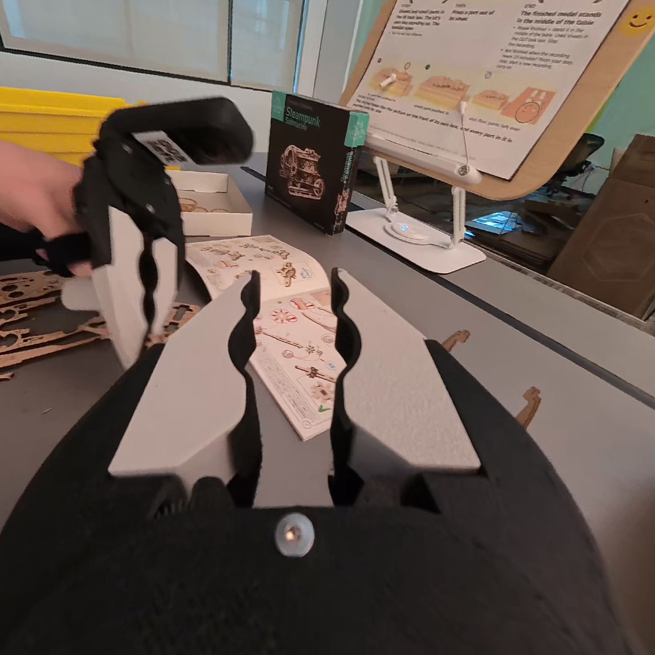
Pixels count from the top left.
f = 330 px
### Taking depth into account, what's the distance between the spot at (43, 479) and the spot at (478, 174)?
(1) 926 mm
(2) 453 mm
(2) 453 mm

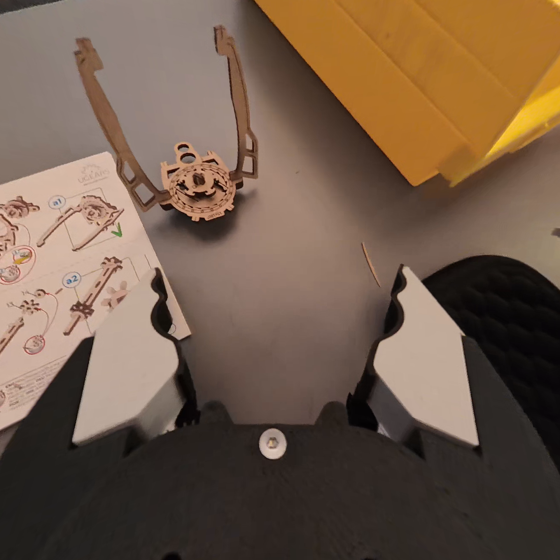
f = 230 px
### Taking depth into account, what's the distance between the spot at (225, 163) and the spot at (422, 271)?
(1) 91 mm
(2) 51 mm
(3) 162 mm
(3) 162 mm

